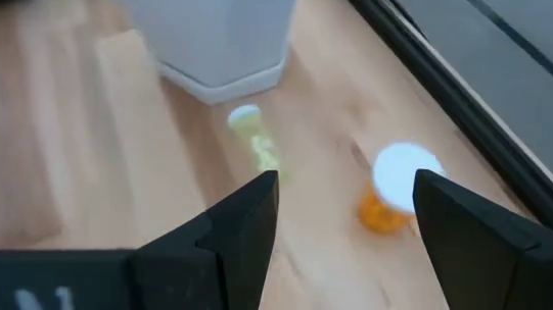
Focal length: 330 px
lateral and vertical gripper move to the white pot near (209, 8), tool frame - 0.080m left and 0.053m up
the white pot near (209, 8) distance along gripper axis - 0.126m
